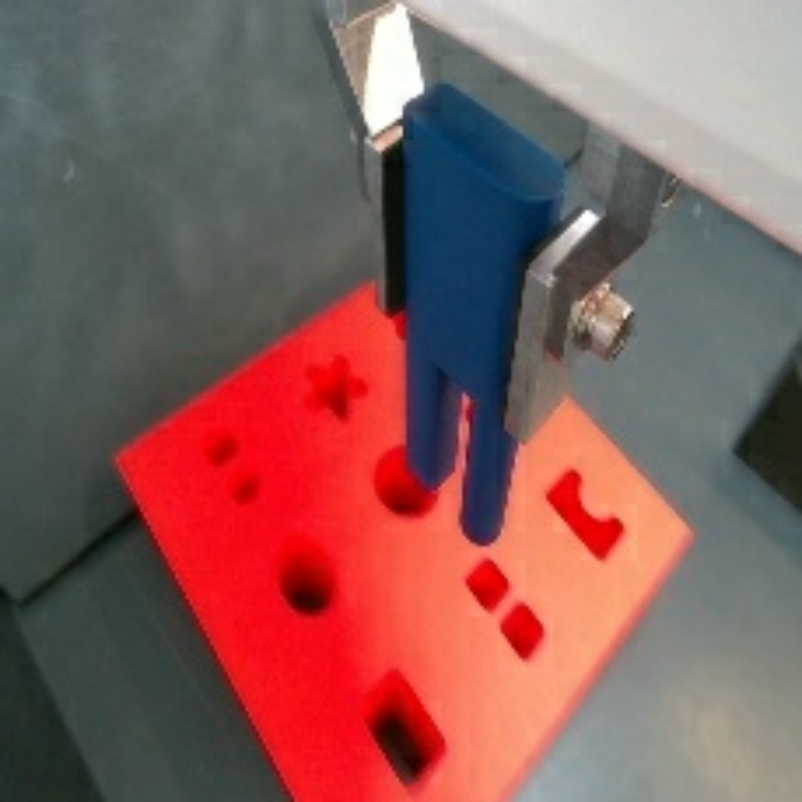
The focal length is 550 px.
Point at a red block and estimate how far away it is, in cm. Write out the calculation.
Location: (401, 674)
Edge pixels: (239, 696), (615, 446)
Size in pixels = sqrt((615 - 239)**2 + (696 - 446)**2) = 452 px
Physical size ~ 23.3 cm
Depth = focal length * physical size / size in pixels = 550 * 23.3 / 452 = 28.4 cm
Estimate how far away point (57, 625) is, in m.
0.30
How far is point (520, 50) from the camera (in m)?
0.08
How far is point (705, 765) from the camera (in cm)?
30.6
